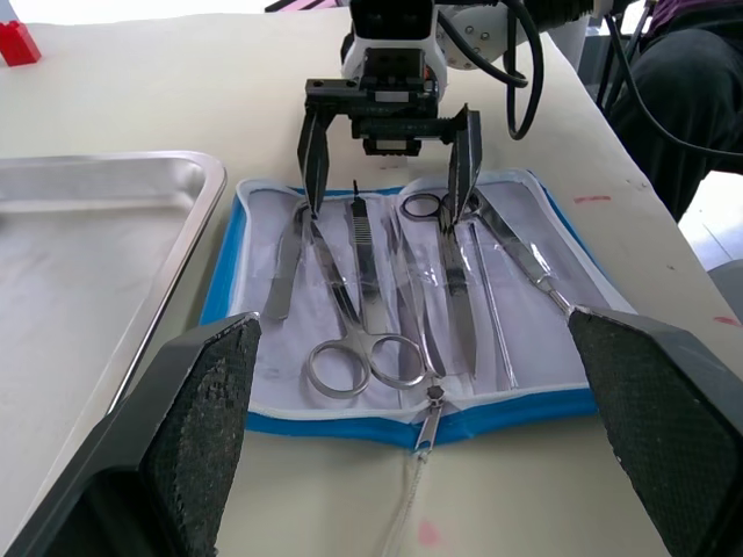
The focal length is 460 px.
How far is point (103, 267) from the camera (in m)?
0.260
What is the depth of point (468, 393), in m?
0.167
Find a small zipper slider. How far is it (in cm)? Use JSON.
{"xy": [424, 446], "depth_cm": 15.6}
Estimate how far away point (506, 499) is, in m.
0.144
